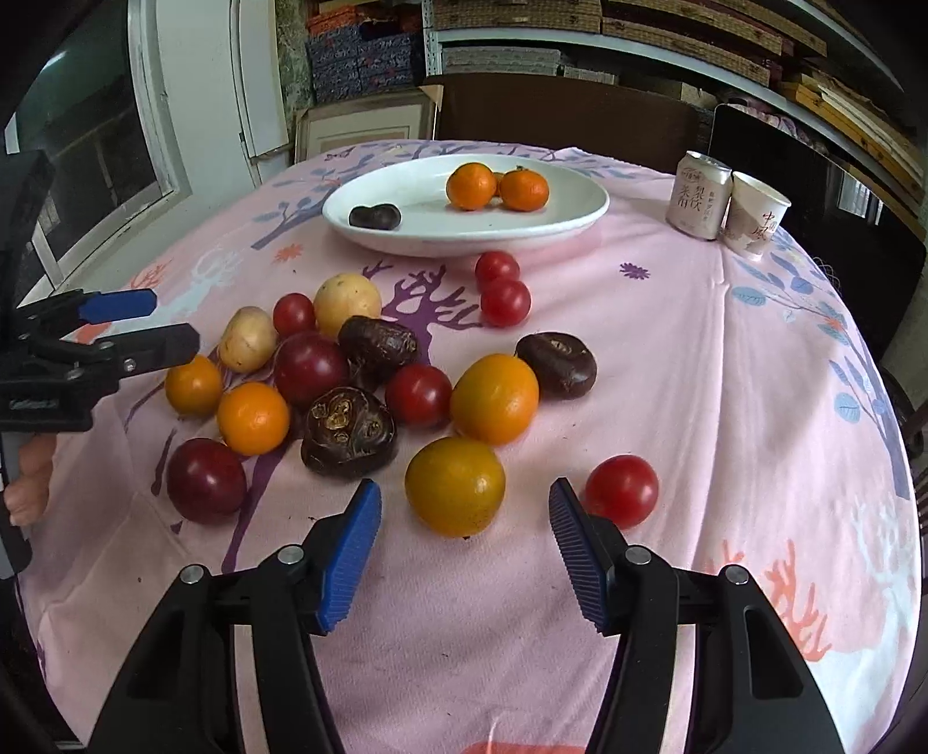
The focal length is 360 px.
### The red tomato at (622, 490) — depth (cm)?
Somewhere near 12 centimeters.

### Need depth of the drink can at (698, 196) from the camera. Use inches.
It's roughly 10 inches from the lens.

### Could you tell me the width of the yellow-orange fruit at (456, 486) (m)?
I'd say 0.04 meters.

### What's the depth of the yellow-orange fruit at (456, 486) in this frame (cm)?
It's roughly 12 centimeters from the lens.

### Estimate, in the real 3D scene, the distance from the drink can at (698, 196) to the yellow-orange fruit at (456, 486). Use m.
Roughly 0.36 meters in a straight line.

